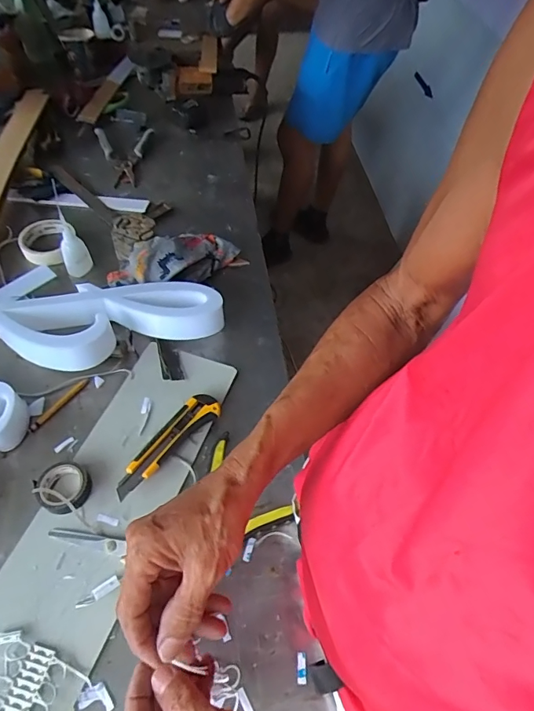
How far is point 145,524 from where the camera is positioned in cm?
31.2

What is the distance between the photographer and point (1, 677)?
41.8cm

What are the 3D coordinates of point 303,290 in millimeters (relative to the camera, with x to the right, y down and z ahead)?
(149, -264, 1834)

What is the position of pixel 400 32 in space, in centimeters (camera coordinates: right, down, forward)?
(39.2, -94.6, 131.8)

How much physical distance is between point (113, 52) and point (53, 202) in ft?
2.023

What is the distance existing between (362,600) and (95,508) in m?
0.343

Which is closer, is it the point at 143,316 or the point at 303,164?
the point at 143,316

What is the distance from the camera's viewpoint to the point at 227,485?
330 mm

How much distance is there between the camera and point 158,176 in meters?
0.892

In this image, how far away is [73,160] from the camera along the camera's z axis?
0.898 meters

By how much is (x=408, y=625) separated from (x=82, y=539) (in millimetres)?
369

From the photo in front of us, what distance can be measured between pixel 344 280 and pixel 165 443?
1.475m

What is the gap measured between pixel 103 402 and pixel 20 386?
0.115 metres

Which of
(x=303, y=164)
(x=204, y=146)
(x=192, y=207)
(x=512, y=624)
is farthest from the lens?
(x=303, y=164)

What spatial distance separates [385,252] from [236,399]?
157.2cm

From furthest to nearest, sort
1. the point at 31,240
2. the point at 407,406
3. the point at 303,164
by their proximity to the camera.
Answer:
1. the point at 303,164
2. the point at 31,240
3. the point at 407,406

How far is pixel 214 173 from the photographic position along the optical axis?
3.070 ft

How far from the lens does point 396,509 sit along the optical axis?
0.284 metres

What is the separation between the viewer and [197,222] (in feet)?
2.735

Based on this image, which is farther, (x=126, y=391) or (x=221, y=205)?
(x=221, y=205)

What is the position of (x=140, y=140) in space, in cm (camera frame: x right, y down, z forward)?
(-27.3, -46.7, 97.5)

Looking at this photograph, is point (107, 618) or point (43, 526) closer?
point (107, 618)

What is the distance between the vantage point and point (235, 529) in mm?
319
